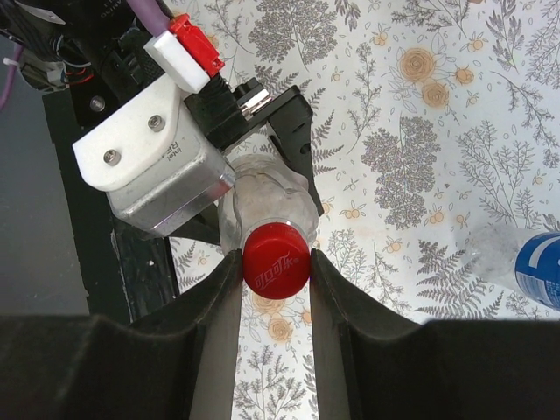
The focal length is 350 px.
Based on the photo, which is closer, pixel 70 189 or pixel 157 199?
pixel 157 199

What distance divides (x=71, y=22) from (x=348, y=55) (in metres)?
0.312

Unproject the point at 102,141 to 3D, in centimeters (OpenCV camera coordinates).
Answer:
(-6.5, -2.7, 12.5)

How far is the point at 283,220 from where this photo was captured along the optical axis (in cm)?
18.3

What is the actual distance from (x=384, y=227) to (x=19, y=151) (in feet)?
1.575

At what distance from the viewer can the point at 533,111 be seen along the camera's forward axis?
1.266 ft

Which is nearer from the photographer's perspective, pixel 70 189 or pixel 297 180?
pixel 297 180

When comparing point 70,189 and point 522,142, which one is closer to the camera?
point 522,142

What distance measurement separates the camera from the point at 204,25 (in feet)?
1.384

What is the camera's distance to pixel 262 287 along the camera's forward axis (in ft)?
0.473

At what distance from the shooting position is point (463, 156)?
39.4 cm

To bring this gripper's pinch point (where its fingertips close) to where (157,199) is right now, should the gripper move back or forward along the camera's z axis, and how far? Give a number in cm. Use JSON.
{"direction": "back", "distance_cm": 3.2}

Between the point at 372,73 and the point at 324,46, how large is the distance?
66 mm

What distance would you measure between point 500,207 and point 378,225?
0.456ft

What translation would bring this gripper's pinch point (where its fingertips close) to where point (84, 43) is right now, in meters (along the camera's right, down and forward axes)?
(-0.104, -0.111, 0.034)

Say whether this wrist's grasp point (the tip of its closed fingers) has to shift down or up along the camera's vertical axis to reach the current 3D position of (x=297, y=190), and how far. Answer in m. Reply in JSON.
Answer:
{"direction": "up", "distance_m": 0.033}

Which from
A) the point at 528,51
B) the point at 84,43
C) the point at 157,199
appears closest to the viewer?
the point at 157,199

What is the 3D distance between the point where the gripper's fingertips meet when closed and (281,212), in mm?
46

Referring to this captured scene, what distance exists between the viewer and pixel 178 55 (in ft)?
0.333

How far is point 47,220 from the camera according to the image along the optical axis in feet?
1.466

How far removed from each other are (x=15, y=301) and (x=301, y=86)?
0.468m

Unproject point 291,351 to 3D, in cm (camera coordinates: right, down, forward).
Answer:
(1.4, 16.7, 41.7)

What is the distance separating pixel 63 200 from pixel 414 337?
19.89 inches

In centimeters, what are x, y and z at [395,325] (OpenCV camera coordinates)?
(2.4, 2.3, 7.1)

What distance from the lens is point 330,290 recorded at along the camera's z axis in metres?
0.097

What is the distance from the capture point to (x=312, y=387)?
41.5 centimetres

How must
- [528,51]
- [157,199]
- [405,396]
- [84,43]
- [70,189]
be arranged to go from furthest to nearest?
[70,189], [528,51], [84,43], [157,199], [405,396]
